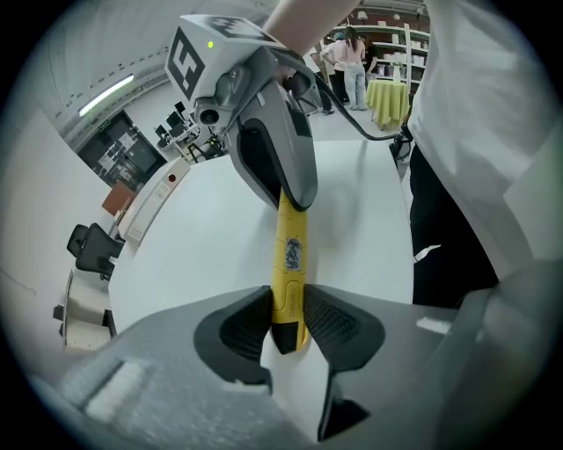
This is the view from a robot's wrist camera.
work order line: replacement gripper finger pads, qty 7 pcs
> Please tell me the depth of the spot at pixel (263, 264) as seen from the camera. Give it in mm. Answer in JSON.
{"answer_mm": 142}
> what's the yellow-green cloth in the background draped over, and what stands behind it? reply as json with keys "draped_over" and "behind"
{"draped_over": "table", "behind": "shelves"}
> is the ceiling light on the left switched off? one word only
no
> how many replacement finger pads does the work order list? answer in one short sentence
the work order lists 7 pcs of replacement gripper finger pads.
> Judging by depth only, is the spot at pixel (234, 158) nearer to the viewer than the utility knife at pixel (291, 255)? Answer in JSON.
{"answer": false}
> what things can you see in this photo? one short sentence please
there's a yellow tool held between two grippers, a white table, a black office chair, shelves, a cloth-covered table and some people in the back.
